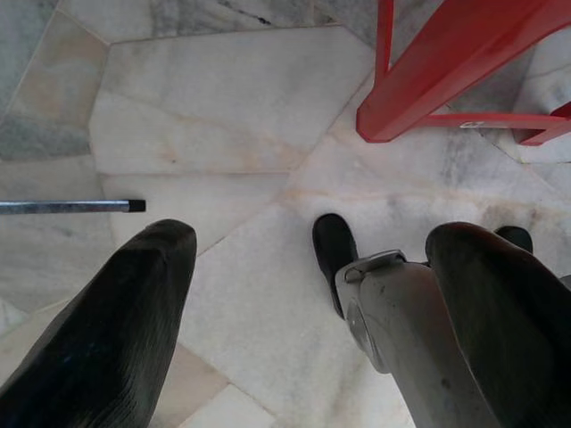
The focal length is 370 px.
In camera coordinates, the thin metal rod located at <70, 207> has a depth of 53 cm.
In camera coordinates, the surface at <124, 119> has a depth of 64 cm.
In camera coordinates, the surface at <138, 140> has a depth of 64 cm.
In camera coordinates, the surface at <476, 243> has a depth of 8 cm.
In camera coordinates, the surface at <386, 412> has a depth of 65 cm.
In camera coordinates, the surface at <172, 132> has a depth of 64 cm.
